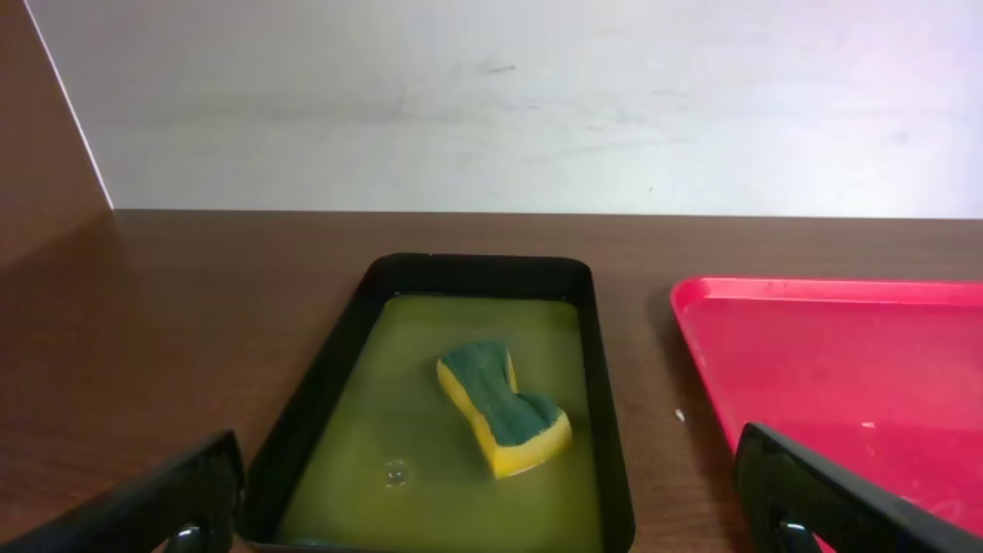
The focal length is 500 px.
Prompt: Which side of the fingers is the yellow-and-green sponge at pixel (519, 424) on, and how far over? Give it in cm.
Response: 1.6 right

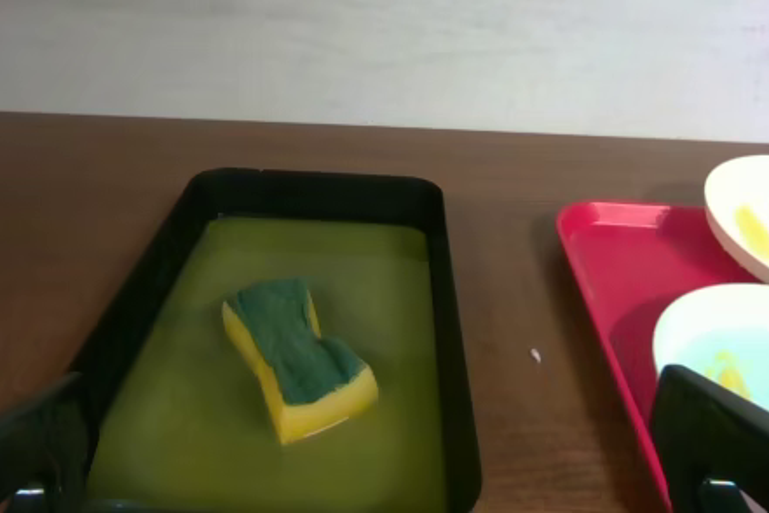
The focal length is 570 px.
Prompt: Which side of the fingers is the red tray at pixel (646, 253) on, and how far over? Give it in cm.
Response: 20.4 right

